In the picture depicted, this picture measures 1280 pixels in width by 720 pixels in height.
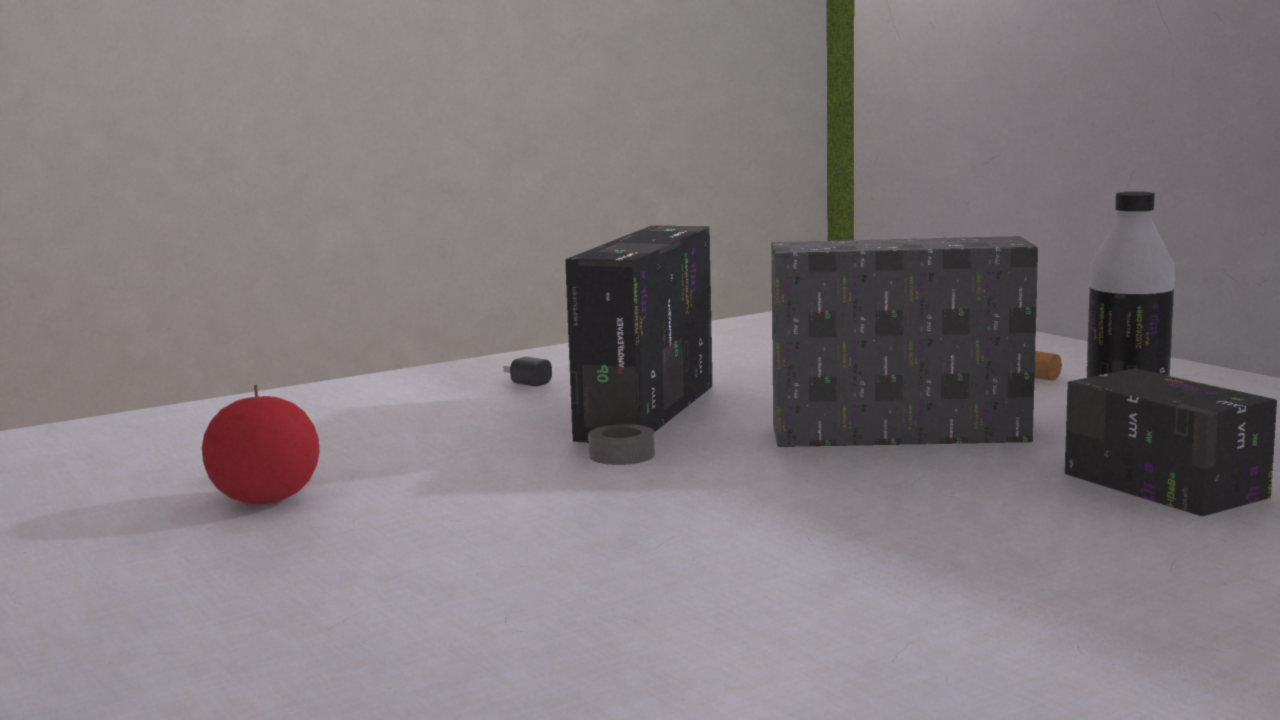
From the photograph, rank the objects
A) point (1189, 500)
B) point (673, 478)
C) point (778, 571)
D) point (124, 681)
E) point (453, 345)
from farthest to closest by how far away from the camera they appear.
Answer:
1. point (453, 345)
2. point (673, 478)
3. point (1189, 500)
4. point (778, 571)
5. point (124, 681)

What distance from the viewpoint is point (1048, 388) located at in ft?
4.51

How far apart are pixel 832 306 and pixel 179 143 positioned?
2.59 m

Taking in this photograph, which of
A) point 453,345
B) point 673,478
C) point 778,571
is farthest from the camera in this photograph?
point 453,345

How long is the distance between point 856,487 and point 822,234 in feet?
12.18

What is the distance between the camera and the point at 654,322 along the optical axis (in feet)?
4.09

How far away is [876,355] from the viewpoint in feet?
3.90

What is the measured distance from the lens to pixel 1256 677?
761mm

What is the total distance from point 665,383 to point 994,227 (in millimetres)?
555

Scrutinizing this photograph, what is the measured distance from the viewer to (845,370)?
1192 mm

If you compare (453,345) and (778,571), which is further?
(453,345)

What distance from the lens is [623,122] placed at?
4198mm

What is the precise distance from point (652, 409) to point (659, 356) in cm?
4.6

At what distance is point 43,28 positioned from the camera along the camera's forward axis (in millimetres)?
3205

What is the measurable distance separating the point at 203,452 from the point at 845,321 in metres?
0.50

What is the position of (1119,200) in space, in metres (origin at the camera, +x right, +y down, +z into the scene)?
(0.387, -0.129, 1.209)

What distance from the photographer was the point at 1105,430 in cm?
107.1

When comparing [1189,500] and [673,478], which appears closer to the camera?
[1189,500]

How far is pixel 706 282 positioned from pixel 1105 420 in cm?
43.0

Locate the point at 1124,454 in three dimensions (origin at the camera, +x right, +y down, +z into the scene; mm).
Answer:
(342, 67, 1059)

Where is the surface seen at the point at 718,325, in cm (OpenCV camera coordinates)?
(9.0, -4.0, 171.6)

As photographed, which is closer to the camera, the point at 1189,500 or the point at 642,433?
the point at 1189,500

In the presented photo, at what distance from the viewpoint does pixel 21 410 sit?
3296mm
